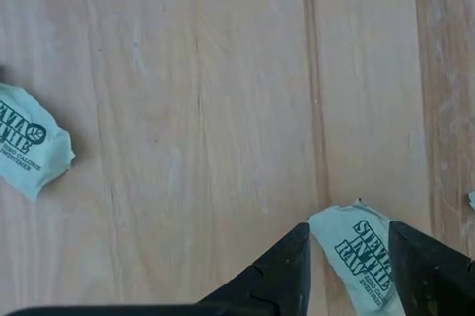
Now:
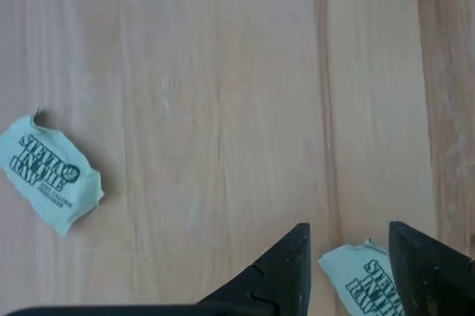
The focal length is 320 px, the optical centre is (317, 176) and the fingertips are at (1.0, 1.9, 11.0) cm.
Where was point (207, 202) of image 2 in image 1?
[188, 163]
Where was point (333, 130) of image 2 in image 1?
[321, 86]
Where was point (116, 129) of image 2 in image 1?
[85, 85]
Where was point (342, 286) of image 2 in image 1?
[331, 248]
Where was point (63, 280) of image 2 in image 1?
[37, 248]
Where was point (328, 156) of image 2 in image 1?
[315, 113]
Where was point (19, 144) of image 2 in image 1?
out of view
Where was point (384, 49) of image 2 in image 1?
out of view
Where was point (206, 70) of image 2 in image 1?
[181, 19]
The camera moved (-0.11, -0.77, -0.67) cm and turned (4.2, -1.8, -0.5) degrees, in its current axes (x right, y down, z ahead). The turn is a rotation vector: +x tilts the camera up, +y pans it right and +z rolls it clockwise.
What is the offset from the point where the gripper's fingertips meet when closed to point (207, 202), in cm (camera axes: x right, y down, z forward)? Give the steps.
Same point in image 1: (188, 163)
Lens distortion: small
Without the rotation = (188, 163) rotated by (-4.2, 1.8, 0.5) degrees = (200, 185)
Shift in y = 185 - 202 = -17 px
Pixels from centre = 185 - 176 = 9 px
Depth = (focal length * move down - pixels from centre * move ahead) / shift = (320 * (-0.77) - 9 * (-0.67)) / (-17) = (-246.4 - (-6.03)) / (-17) = -240.37 / (-17) = 14.1 cm
Right of the camera = (x - centre x) * depth / focal length = (207 - 317) * 14.1 / 320 = -4.8 cm
Down from the camera = (y - centre y) * depth / focal length = (202 - 176) * 14.1 / 320 = 1.1 cm
From the fingertips = (right, down, depth) - fingertips = (-4.8, 1.1, 14.1) - (1.0, 1.9, 11.0) = (-5.8, -0.8, 3.1) cm
Between the fingers? no
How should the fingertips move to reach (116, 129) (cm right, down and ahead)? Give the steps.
Same point in image 1: (85, 85)
Lens distortion: small
Without the rotation = (85, 85) rotated by (-4.2, 1.8, 0.5) degrees = (105, 110)
Shift in y = 110 - 129 = -19 px
Pixels from centre = 110 - 176 = -66 px
Depth = (focal length * move down - pixels from centre * move ahead) / shift = (320 * (-0.77) - (-66) * (-0.67)) / (-19) = (-246.4 - 44.22) / (-19) = -290.62 / (-19) = 15.3 cm
Right of the camera = (x - centre x) * depth / focal length = (116 - 317) * 15.3 / 320 = -9.6 cm
Down from the camera = (y - centre y) * depth / focal length = (129 - 176) * 15.3 / 320 = -2.2 cm
From the fingertips = (right, down, depth) - fingertips = (-9.6, -2.2, 15.3) - (1.0, 1.9, 11.0) = (-10.6, -4.1, 4.3) cm
Between the fingers? no
